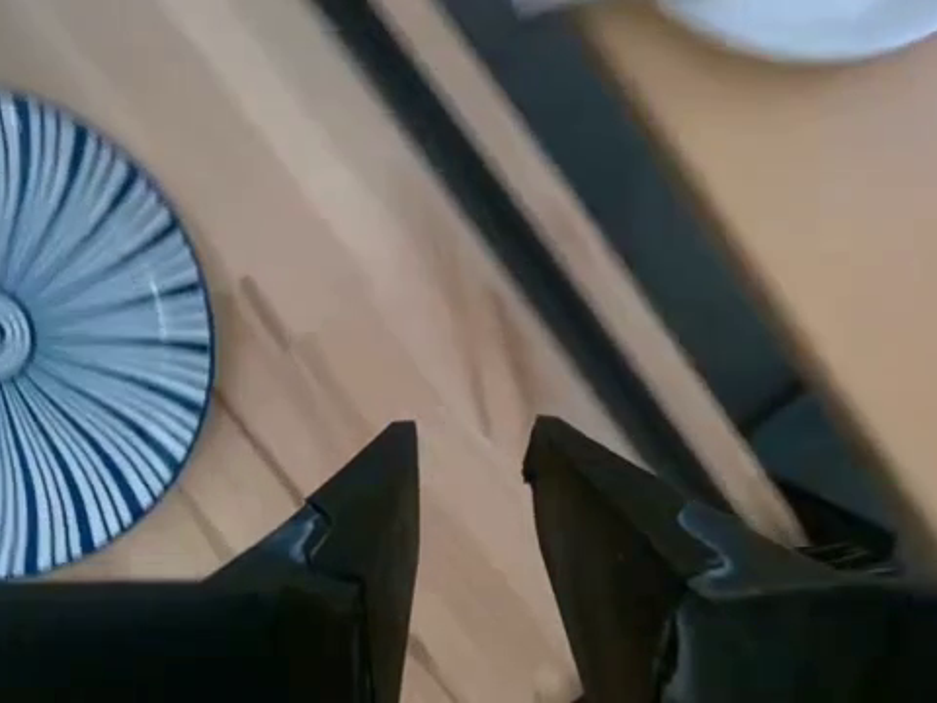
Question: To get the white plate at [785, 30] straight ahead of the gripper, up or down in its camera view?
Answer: up

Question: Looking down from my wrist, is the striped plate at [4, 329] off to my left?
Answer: yep

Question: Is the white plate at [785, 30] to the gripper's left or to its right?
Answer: right

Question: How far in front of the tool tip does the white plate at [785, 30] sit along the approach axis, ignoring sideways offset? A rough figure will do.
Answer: 9in

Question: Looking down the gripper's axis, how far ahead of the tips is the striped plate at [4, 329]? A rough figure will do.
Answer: 7in

